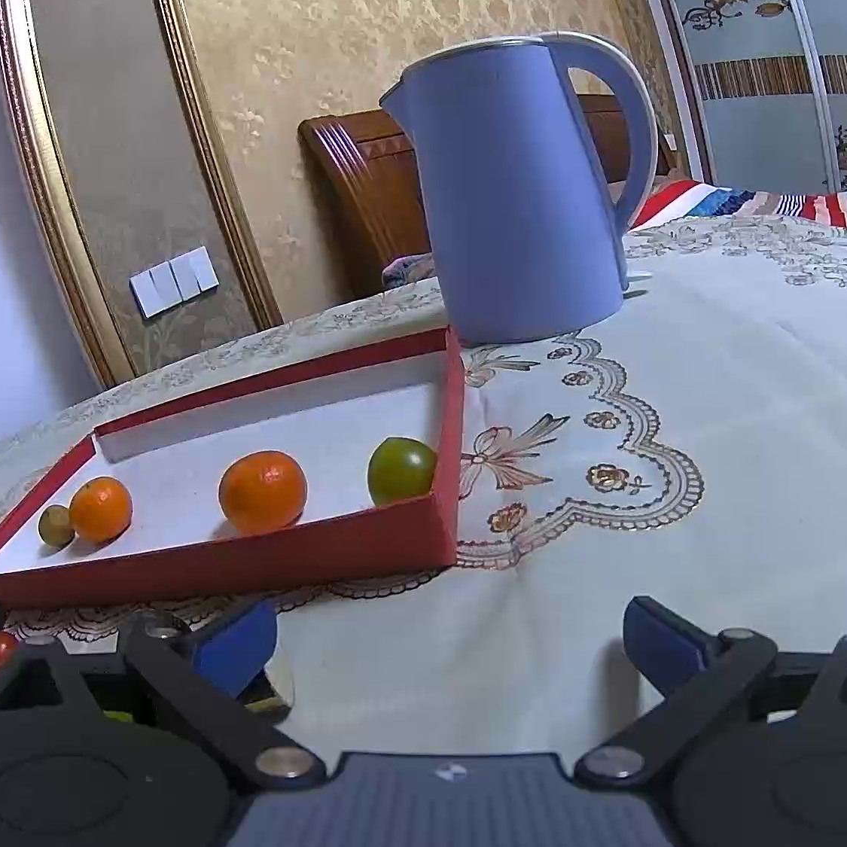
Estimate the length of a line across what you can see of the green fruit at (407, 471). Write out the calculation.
True span: about 2.9 cm
Endpoints: (367, 471), (434, 471)
Span in the image = 434 - 367 = 67 px
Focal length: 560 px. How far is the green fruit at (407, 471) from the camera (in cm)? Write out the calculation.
Depth = focal length * true span / span in the image = 560 * 2.9 / 67 = 24.2 cm
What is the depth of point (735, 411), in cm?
24.9
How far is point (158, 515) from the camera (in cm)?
31.2
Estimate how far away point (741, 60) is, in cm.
230.8
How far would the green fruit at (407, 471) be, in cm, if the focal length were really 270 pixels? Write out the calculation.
Depth = focal length * true span / span in the image = 270 * 2.9 / 67 = 11.7 cm
